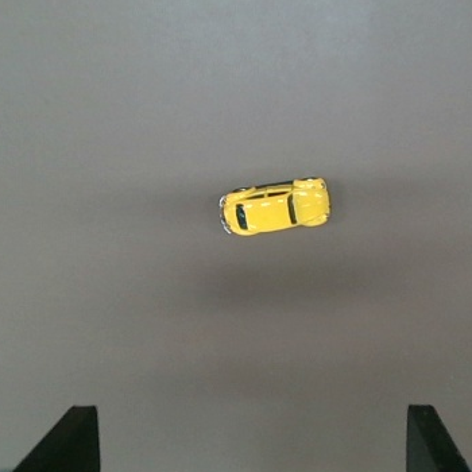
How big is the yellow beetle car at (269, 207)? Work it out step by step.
True size: about 11.0 cm
Opposite edges: (220, 215), (329, 199)
Size in pixels = sqrt((329 - 220)^2 + (215 - 199)^2) = 110 px
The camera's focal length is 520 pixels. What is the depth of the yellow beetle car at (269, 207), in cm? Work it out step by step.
Depth = focal length * true size / size in pixels = 520 * 11.0 / 110 = 52.0 cm
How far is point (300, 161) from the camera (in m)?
0.52
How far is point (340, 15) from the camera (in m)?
0.49
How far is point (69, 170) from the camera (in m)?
0.53
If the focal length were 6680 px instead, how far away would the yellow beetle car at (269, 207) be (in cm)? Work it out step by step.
Depth = focal length * true size / size in pixels = 6680 * 11.0 / 110 = 668.0 cm
